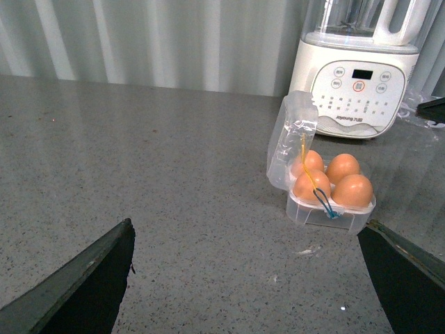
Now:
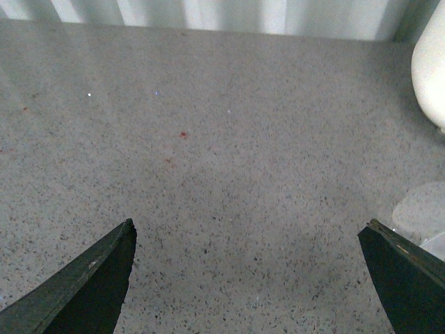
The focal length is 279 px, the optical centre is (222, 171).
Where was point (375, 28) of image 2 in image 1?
[273, 87]
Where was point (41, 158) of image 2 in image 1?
[58, 140]
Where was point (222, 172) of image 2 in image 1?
[180, 144]
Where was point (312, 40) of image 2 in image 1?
[236, 93]
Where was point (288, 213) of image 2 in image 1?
[219, 158]
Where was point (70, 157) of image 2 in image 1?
[79, 140]
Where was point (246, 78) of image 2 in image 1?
[194, 108]
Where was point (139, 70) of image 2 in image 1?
[121, 103]
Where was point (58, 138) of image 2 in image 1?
[69, 132]
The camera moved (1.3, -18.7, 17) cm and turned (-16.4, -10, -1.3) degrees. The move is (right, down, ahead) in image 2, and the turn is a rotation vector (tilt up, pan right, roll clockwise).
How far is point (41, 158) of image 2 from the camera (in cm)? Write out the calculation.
In image 1: (58, 140)
Lens distortion: small
With the camera's turn undone = (58, 140) rotated by (16.4, 10, 1.3) degrees = (110, 57)
Parallax in y = 57 − 158 = -101 px
Pixels from centre = 57 − 171 = -114 px
Depth = (focal length × move down − pixels from centre × move ahead) / parallax = (279 × (-18.7) − (-114) × 17) / (-101) = (-5217.3 − (-1938)) / (-101) = -3279.3 / (-101) = 32.5 cm
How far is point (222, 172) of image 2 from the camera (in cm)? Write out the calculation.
In image 1: (180, 144)
Lens distortion: small
With the camera's turn undone = (180, 144) rotated by (16.4, 10, 1.3) degrees = (230, 59)
Parallax in y = 59 − 172 = -113 px
Pixels from centre = 59 − 171 = -112 px
Depth = (focal length × move down − pixels from centre × move ahead) / parallax = (279 × (-18.7) − (-112) × 17) / (-113) = (-5217.3 − (-1904)) / (-113) = -3313.3 / (-113) = 29.3 cm
